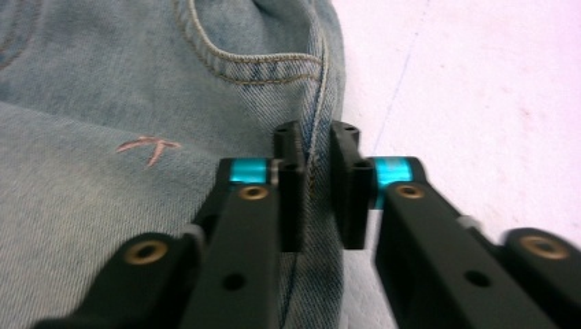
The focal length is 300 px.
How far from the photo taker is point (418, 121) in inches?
5.48

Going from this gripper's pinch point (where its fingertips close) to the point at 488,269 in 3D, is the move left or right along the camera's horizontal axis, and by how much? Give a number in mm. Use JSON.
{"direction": "right", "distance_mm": 27}

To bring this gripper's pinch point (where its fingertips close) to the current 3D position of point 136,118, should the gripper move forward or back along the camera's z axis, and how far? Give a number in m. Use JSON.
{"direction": "forward", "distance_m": 0.022}

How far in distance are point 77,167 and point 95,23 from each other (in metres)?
0.09

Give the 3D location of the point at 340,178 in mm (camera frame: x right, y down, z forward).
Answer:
(16, 4, 91)

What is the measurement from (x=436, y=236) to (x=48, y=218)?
0.398 ft

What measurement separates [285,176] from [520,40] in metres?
0.18

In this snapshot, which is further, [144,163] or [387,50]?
[387,50]

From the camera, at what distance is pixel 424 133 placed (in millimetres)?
136

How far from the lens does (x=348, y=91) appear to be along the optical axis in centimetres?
14.7

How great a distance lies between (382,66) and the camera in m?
0.16

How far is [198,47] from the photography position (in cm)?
14.3

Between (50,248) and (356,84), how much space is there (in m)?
0.14

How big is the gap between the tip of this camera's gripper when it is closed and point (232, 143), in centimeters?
4.0

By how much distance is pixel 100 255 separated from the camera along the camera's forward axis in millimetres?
98

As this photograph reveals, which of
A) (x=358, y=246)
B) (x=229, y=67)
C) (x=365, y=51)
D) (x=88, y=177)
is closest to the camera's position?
(x=358, y=246)

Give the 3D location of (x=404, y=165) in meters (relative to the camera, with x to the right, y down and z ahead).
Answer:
(0.034, 0.000, 0.086)

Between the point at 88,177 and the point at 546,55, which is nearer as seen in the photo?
the point at 88,177

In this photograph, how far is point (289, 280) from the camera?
0.301ft

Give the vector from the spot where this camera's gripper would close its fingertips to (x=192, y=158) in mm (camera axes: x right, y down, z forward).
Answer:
(-48, -11, 7)

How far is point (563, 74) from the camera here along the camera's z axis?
157 mm

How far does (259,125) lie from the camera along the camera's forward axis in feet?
0.41

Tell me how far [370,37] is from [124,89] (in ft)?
0.44

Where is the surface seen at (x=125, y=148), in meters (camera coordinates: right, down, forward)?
(-0.067, -0.007, 0.121)

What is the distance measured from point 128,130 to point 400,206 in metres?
0.12

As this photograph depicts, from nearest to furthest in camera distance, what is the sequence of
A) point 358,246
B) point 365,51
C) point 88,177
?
point 358,246
point 88,177
point 365,51

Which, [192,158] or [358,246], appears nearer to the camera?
[358,246]
